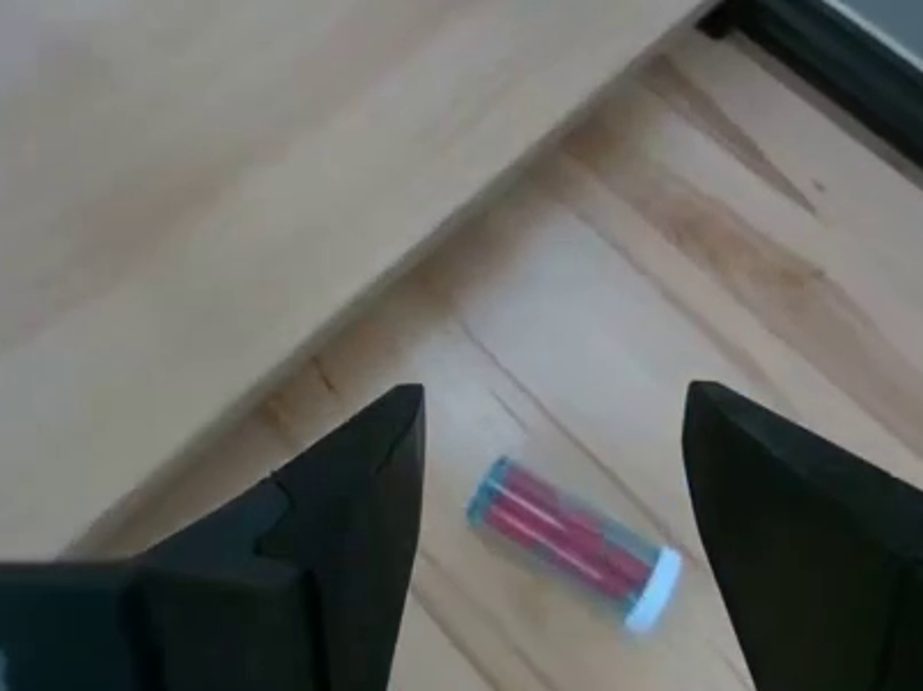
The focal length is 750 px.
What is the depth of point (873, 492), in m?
0.071
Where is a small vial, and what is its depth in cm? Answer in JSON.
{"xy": [582, 545], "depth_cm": 22.4}
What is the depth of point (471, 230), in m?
0.278
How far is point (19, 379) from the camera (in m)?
0.209
